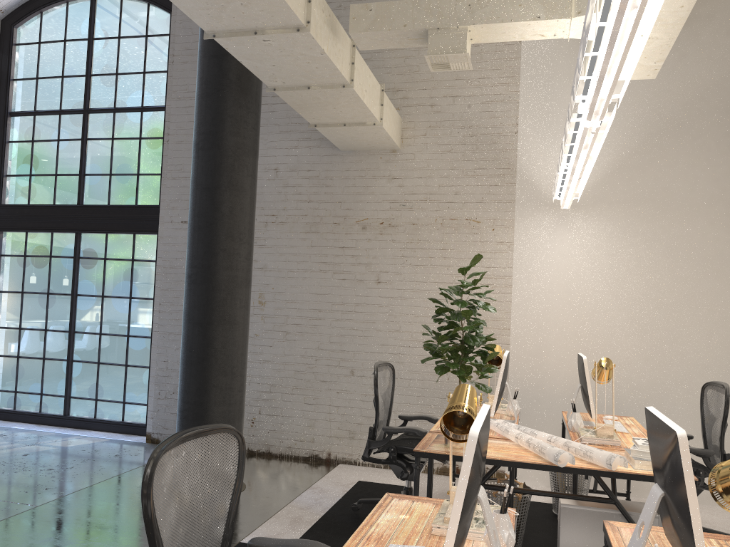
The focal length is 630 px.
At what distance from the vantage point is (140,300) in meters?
6.99

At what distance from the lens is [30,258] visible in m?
7.38

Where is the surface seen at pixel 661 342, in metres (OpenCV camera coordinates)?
(2.51, 0.50, 5.34)

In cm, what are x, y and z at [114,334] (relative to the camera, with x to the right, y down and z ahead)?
(-279, 57, 704)

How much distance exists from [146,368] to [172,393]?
25.7 inches

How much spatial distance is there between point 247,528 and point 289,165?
11.4ft

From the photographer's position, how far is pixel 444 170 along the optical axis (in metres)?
5.88

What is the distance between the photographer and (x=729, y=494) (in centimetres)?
142

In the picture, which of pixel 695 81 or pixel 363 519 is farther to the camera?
pixel 695 81

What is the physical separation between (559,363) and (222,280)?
2.97 m

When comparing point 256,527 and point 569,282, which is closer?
point 256,527

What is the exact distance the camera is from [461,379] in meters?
3.44

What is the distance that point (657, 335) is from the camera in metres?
5.35

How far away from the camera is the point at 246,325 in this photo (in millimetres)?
5042

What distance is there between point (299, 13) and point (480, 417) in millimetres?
2523

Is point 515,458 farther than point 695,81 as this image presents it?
No

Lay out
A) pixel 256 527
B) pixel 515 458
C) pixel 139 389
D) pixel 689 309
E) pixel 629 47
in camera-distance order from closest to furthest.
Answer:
pixel 629 47
pixel 515 458
pixel 256 527
pixel 689 309
pixel 139 389

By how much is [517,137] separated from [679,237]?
5.35ft

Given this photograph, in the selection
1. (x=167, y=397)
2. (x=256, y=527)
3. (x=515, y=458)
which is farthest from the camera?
(x=167, y=397)

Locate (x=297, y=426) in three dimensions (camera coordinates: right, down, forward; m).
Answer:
(-0.65, 1.39, 6.12)

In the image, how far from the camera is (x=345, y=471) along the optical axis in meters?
5.73

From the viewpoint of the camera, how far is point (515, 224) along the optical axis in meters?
5.69

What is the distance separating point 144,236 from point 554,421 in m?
4.70
